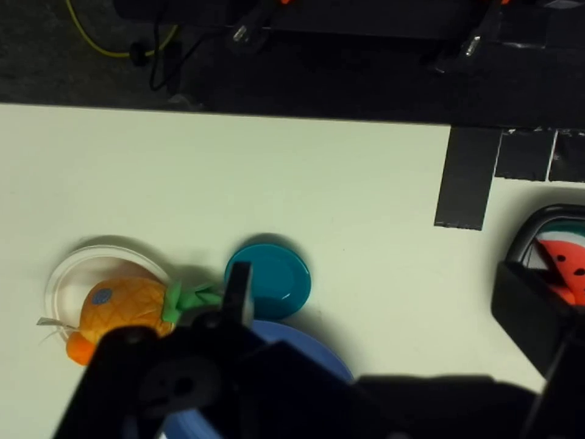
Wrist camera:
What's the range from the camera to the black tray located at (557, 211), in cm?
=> 44 centimeters
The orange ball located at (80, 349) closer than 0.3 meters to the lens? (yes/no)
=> no
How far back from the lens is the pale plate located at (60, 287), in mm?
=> 545 millimeters
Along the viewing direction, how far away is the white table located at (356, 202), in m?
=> 0.48 meters
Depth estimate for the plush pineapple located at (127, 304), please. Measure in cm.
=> 47 centimeters
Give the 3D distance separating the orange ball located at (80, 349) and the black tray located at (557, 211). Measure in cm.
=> 53 centimeters
